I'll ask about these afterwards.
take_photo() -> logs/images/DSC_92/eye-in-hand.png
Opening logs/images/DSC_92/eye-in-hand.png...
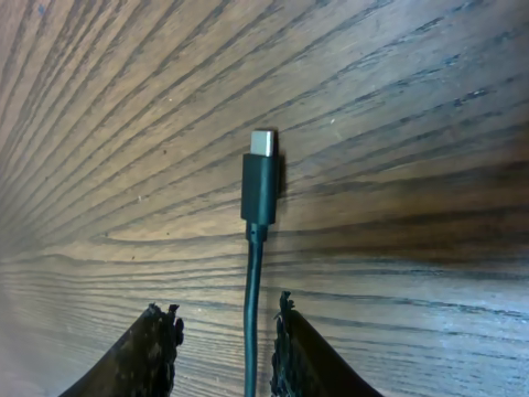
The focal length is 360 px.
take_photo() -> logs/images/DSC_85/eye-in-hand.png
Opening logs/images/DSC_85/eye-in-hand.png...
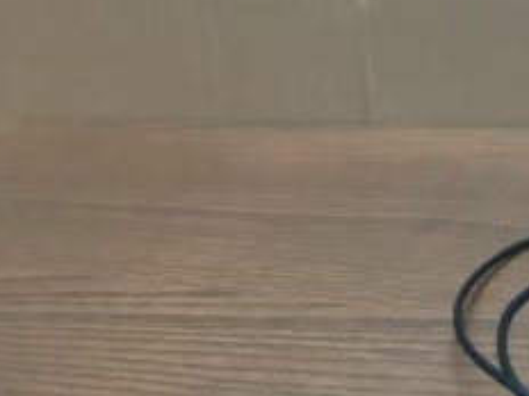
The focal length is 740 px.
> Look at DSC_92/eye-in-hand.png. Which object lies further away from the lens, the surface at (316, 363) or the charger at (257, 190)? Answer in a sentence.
The charger at (257, 190) is the more distant one.
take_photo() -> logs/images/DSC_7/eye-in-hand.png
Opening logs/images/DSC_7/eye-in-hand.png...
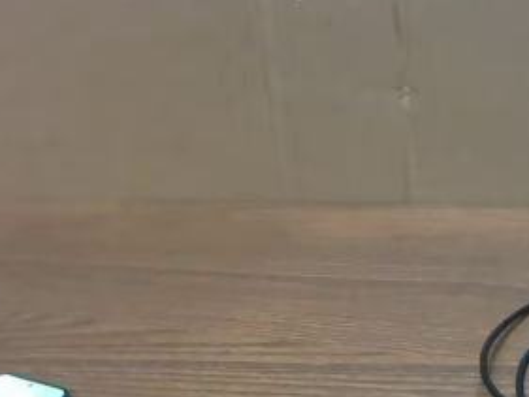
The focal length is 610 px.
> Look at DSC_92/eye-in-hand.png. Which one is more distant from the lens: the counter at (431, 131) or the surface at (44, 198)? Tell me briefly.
Farther: the surface at (44, 198)
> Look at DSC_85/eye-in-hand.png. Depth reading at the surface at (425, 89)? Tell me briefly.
62.7 centimetres, roughly.
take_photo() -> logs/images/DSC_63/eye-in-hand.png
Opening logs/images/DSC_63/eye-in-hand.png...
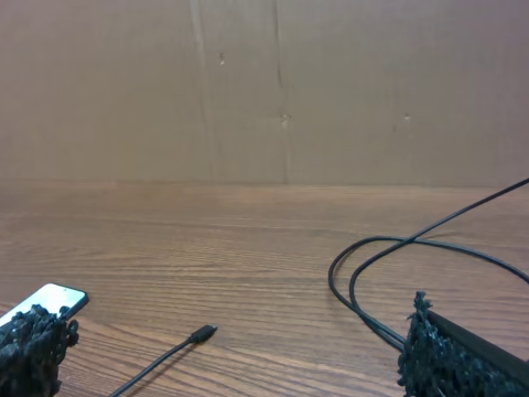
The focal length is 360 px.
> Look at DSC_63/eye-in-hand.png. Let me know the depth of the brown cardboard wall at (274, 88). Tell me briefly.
Approximately 60.4 centimetres.
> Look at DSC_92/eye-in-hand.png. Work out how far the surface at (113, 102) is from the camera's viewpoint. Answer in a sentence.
It's about 13.9 centimetres away.
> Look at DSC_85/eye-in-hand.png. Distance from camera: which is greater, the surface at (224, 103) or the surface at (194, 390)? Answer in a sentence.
The surface at (224, 103) is further.
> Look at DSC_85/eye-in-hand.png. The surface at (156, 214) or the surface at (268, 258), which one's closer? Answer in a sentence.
The closer one is the surface at (268, 258).
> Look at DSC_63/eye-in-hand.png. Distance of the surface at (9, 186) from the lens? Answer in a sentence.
Its depth is about 82.7 centimetres.
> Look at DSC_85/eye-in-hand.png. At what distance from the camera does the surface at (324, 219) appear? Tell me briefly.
Roughly 52.2 centimetres.
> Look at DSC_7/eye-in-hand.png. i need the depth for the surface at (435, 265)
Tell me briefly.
Around 51.8 centimetres.
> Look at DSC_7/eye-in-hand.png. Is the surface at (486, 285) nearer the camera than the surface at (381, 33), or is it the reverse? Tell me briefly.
The surface at (486, 285), I think.
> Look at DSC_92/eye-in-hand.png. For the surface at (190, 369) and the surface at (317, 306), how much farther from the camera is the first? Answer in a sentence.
The surface at (190, 369) is 6.2 centimetres farther back.
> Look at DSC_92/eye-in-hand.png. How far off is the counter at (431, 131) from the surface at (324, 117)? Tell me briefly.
Approximately 2.6 centimetres.
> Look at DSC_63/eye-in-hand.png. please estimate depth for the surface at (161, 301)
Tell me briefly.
About 39.9 centimetres from the camera.
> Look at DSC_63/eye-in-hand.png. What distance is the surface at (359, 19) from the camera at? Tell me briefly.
52.8 centimetres from the camera.
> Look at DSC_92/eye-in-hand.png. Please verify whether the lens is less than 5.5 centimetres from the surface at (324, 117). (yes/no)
No
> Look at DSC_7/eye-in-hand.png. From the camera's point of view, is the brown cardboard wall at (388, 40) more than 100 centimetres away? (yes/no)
No
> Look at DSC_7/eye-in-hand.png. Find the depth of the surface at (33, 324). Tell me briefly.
55.4 centimetres from the camera.
